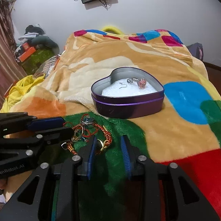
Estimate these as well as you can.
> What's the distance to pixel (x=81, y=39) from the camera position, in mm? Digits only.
510
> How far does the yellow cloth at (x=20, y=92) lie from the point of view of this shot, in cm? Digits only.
46.5
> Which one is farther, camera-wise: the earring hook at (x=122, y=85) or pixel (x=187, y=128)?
earring hook at (x=122, y=85)
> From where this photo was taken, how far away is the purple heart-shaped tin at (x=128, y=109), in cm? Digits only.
12.7
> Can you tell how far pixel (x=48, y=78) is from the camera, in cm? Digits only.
28.0
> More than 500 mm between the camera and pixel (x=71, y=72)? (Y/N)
N
